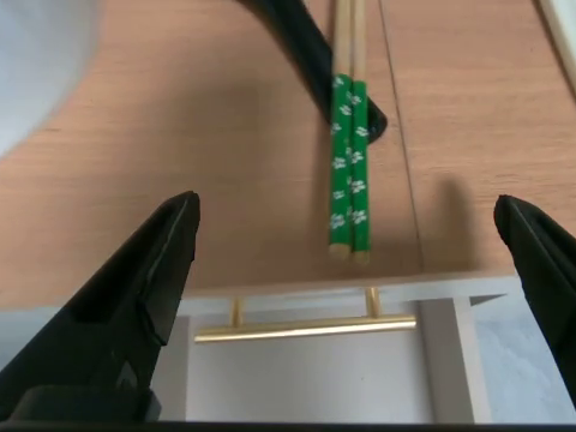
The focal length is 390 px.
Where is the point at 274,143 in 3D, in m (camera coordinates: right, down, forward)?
(-0.006, -0.031, 0.169)

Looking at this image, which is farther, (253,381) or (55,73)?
(253,381)

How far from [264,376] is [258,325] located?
273 millimetres

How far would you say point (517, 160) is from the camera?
0.157 metres

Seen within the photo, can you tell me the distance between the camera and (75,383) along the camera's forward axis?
0.065 metres

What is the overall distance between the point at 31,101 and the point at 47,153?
2.1 cm

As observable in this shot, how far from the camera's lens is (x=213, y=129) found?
0.174m

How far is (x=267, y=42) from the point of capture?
189 millimetres

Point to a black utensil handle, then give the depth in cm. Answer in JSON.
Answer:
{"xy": [311, 60], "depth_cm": 17.3}

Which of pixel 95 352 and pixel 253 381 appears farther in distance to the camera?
pixel 253 381

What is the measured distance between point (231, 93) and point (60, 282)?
0.341 ft

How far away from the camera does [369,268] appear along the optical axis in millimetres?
150

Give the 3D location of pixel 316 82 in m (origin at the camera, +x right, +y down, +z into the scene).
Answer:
(0.013, -0.059, 0.171)

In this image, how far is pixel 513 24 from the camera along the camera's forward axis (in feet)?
0.599

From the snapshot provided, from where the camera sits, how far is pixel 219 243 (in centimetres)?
15.6

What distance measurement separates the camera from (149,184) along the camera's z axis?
166 millimetres
